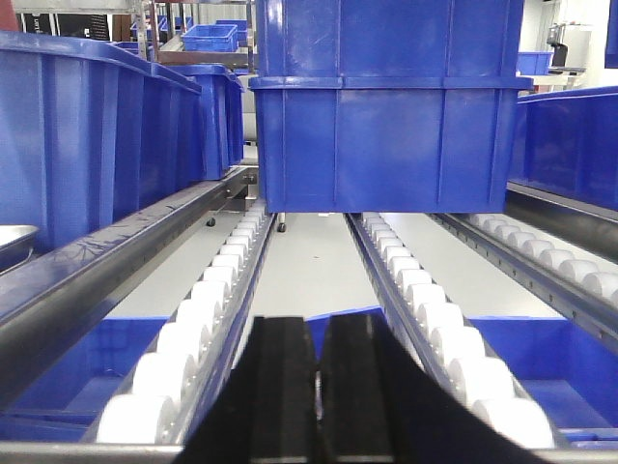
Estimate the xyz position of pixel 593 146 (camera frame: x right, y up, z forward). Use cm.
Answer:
(40.4, 9.9, 68.0)

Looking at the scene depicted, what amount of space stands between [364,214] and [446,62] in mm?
211

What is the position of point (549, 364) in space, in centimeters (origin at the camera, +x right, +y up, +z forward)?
(47.0, -28.9, 93.5)

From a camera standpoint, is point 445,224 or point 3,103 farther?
point 445,224

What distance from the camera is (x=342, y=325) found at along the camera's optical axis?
0.337ft

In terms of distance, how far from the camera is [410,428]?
0.07 metres

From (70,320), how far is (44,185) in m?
0.13

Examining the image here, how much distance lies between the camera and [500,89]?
582 mm

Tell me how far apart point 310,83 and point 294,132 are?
0.06 meters

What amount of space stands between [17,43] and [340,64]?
1.129ft

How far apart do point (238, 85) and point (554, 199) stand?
58.8 cm

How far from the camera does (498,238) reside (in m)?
0.55

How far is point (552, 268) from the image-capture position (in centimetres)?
43.1

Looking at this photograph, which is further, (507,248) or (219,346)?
(507,248)

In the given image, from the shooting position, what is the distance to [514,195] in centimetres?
69.6

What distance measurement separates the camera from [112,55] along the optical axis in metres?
0.38

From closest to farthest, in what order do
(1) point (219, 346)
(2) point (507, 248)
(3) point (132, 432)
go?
(3) point (132, 432), (1) point (219, 346), (2) point (507, 248)

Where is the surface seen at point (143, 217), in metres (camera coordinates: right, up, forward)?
(-0.150, -0.001, 0.434)

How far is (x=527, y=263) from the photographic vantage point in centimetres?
46.4

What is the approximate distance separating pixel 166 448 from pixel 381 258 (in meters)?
0.34

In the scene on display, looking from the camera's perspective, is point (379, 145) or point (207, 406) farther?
point (379, 145)

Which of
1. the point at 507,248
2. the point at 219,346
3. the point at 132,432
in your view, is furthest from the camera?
the point at 507,248

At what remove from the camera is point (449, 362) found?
0.872 feet
